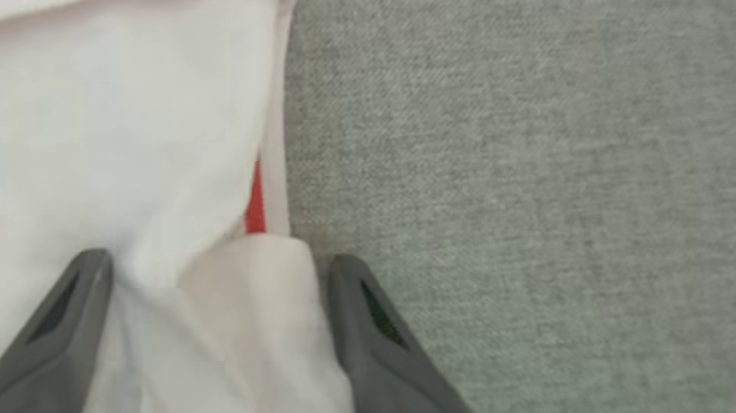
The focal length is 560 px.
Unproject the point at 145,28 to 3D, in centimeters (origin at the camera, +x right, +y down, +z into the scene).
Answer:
(-3.6, -2.9, 8.6)

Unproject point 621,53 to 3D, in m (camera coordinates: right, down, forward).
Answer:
(0.047, -0.029, 0.120)

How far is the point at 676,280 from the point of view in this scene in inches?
4.36

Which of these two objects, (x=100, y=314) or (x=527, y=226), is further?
(x=527, y=226)

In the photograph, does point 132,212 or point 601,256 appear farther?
point 601,256

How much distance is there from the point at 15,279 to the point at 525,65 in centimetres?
10.0

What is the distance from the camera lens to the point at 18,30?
0.264ft

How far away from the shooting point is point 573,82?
116 millimetres

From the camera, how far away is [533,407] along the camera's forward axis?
0.329ft

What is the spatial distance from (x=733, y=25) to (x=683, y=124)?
0.088ft

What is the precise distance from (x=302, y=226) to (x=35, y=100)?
50 millimetres

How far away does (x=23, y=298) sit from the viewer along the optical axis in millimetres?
82

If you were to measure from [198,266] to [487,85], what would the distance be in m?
0.06

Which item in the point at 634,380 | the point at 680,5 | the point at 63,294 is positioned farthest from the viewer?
the point at 680,5

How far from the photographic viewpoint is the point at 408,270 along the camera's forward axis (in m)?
0.10

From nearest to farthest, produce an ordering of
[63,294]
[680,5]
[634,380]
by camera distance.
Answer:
1. [63,294]
2. [634,380]
3. [680,5]

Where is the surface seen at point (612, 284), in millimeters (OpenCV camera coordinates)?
(40, 13, 108)

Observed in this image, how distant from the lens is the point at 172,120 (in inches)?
3.44

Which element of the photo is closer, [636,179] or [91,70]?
[91,70]

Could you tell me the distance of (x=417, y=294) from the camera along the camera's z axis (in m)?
0.10

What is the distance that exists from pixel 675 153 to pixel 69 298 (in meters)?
0.11

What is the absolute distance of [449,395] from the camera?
77 millimetres

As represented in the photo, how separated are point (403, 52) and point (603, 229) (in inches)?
1.84
